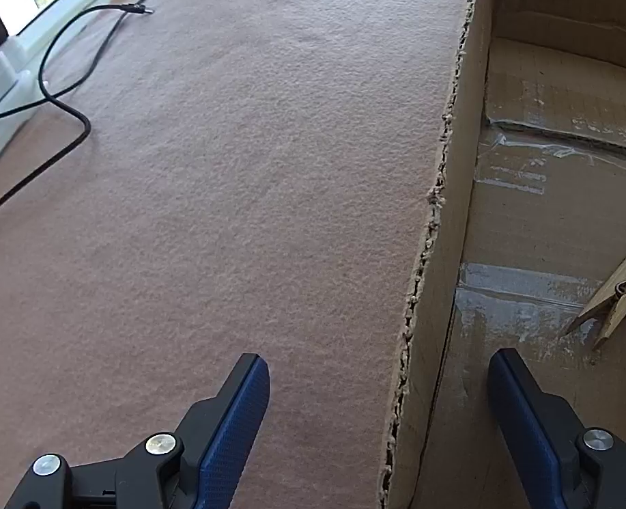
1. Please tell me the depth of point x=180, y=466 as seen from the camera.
That's 7.3 centimeters.
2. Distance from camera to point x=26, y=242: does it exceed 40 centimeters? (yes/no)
no
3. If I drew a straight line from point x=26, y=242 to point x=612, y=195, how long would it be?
28.6 centimeters or so.
